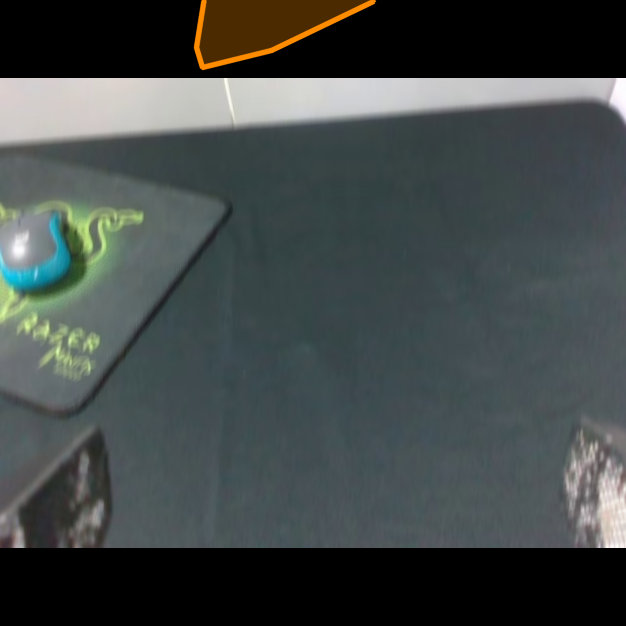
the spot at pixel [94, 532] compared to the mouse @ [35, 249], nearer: the spot at pixel [94, 532]
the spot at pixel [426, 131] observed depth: 62.0 centimeters
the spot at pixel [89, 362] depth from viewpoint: 45.2 centimeters
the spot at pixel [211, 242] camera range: 53.2 centimeters
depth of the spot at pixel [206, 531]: 36.4 centimeters
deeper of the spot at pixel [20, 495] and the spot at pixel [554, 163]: the spot at pixel [554, 163]
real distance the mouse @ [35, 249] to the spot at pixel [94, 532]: 42.3 centimeters
